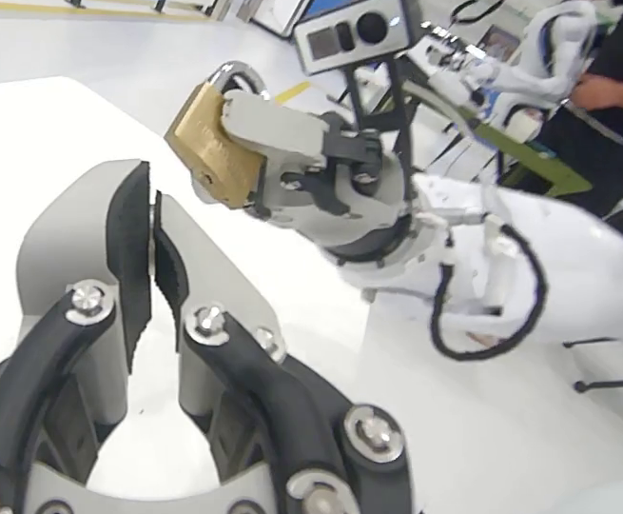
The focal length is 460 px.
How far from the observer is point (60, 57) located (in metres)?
2.09

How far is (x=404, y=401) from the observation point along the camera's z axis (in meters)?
1.80

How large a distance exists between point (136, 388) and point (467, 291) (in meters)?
0.24

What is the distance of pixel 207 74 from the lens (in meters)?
3.27

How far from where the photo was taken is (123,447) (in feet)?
1.01

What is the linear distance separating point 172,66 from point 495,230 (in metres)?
3.17

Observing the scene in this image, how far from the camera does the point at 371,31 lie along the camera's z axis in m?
0.26

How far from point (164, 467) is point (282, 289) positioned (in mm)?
285

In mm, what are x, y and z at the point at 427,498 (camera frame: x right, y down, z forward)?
(327, 704, 1546)

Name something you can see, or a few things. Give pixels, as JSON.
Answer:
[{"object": "silver shackle", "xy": [221, 73]}]

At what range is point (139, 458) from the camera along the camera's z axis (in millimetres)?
311

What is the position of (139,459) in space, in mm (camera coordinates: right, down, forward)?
(-116, 143, 311)

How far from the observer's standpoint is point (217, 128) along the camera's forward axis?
17.6 cm

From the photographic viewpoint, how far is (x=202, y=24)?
4.43 meters

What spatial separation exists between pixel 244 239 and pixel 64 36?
2.52 metres
